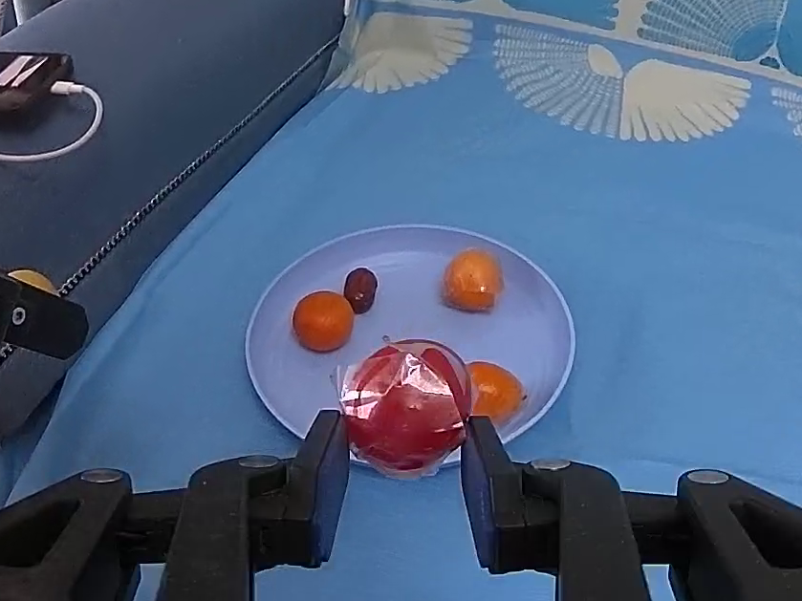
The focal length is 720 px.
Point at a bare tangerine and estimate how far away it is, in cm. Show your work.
Pixel: (472, 276)
Edges: (473, 248), (473, 311)
Size in pixels = 311 - 248 = 63 px
Real size ≈ 4.1 cm
Depth = focal length × real size / size in pixels = 720 × 4.1 / 63 = 46.9 cm
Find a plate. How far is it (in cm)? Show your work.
Pixel: (531, 337)
Edges: (248, 328), (574, 335)
Size in pixels = √((574 - 248)² + (335 - 328)²) = 326 px
Real size ≈ 20.3 cm
Depth = focal length × real size / size in pixels = 720 × 20.3 / 326 = 44.8 cm
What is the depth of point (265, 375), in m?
0.423
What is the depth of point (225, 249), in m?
0.527
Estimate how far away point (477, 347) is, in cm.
44.9
